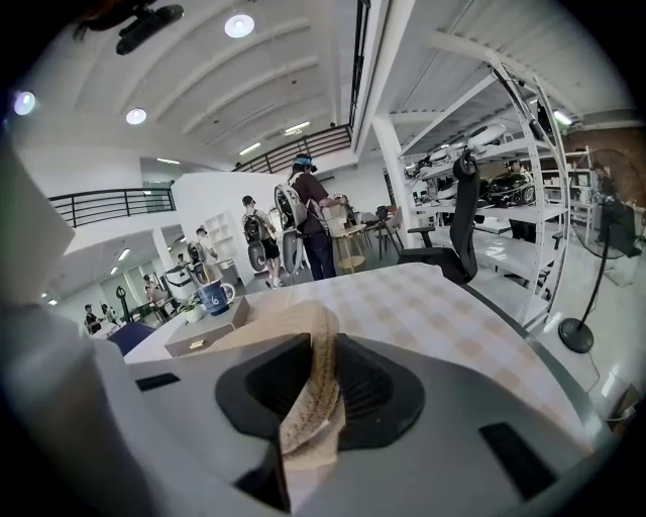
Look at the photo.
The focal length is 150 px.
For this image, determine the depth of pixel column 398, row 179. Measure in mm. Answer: 2093 mm.
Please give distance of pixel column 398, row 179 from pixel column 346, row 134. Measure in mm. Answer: 3281 mm.
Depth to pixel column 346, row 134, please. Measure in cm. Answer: 398.2 cm.
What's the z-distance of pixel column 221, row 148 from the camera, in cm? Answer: 538.9 cm.
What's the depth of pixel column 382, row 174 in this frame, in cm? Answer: 505.0 cm.
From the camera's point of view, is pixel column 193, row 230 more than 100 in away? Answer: Yes.
